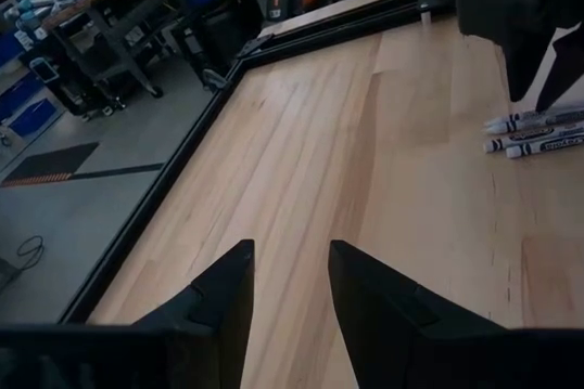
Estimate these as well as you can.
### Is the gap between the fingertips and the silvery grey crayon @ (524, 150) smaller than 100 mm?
No.

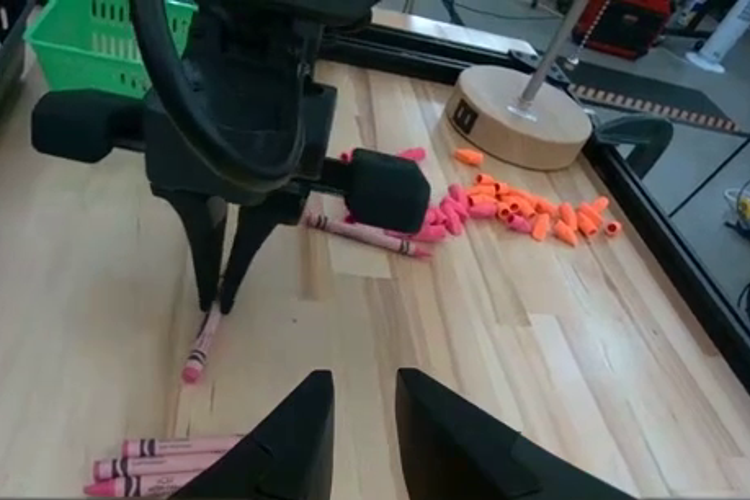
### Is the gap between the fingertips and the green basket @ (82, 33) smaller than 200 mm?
No.

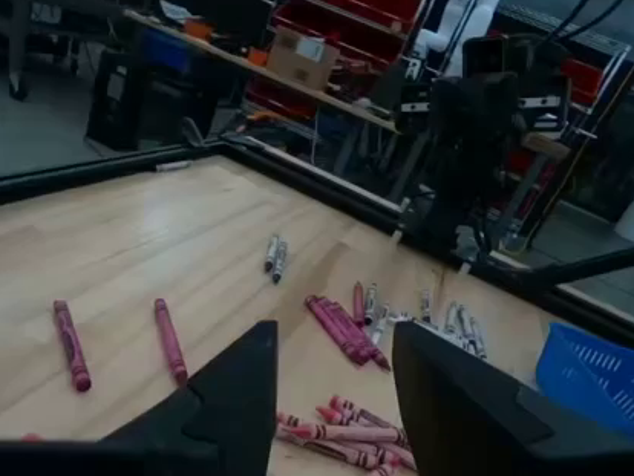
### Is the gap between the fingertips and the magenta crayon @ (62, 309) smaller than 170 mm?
No.

